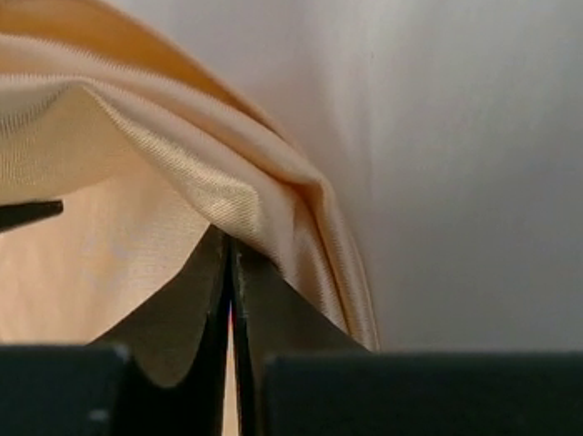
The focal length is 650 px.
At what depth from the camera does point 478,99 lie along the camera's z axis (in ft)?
0.341

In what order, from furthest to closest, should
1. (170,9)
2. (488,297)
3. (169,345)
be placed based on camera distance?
(170,9) > (488,297) > (169,345)

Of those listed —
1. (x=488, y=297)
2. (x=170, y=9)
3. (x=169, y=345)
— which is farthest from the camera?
(x=170, y=9)

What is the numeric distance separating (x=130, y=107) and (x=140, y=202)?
0.247ft

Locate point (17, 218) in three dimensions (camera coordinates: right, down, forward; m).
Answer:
(-0.066, 0.000, 0.152)

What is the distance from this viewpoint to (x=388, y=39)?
0.116 m

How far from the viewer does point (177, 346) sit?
81mm

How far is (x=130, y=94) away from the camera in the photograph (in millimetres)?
121

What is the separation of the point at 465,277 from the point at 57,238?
18.0 centimetres

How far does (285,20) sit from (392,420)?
0.115m

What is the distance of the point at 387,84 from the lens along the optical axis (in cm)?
11.7

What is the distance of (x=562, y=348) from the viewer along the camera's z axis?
9.9cm

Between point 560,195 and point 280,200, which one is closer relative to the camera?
point 560,195

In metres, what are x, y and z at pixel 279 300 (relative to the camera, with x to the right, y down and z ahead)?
(-0.002, 0.012, 0.100)

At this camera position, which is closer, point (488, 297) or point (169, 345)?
point (169, 345)

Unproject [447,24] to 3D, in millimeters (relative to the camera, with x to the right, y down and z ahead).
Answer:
(25, -32, 106)

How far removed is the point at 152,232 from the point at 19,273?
0.404ft

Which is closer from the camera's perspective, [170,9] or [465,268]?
[465,268]

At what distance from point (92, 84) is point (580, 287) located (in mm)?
87

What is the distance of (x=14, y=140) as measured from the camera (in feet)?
0.395

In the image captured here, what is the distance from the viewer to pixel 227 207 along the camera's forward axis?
121mm

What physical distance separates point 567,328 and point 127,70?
3.51 inches

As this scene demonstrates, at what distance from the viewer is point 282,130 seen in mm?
137
